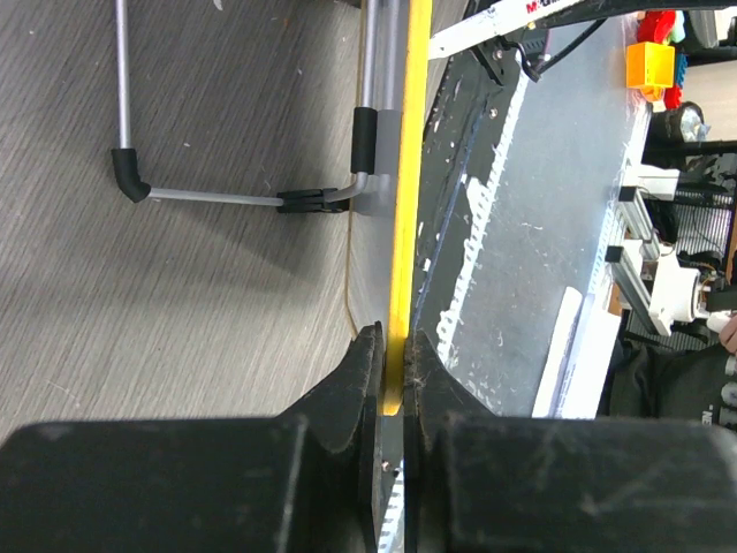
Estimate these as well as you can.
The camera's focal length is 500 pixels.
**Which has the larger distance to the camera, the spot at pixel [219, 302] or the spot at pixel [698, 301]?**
I'd go with the spot at pixel [698, 301].

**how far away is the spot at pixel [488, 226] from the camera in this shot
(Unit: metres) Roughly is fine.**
0.51 m from the camera.

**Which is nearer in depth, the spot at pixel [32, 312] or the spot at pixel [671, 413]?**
the spot at pixel [32, 312]

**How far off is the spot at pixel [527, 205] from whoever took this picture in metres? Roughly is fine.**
I'd estimate 0.58 m.

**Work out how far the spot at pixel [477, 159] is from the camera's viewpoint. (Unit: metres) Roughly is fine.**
The depth is 0.49 m.

